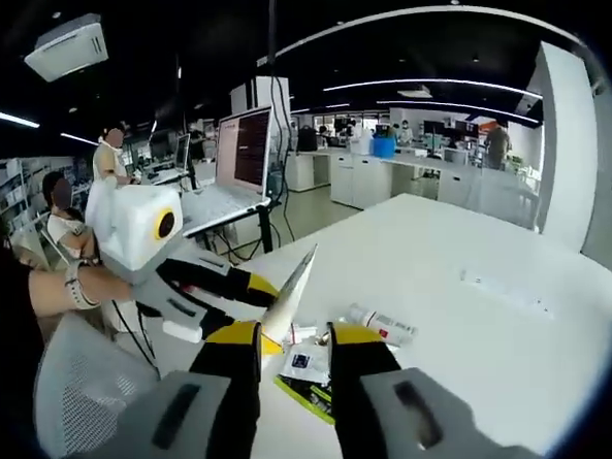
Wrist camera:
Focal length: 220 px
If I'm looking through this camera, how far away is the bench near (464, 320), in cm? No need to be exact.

Close to 30 cm.

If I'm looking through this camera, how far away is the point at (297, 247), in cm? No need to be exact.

Close to 59 cm.

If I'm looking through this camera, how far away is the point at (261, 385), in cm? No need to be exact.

Close to 24 cm.

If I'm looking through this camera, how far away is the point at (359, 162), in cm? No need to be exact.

Close to 267 cm.

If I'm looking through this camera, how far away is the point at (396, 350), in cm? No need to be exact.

Close to 28 cm.

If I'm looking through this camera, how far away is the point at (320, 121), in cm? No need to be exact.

Close to 493 cm.

